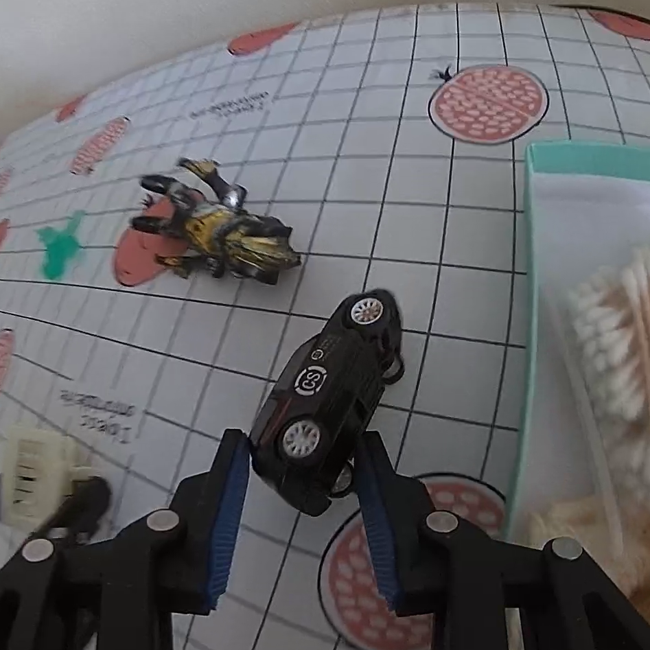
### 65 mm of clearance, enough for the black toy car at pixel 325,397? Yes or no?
Yes.

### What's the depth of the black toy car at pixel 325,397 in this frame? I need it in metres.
0.11 m.

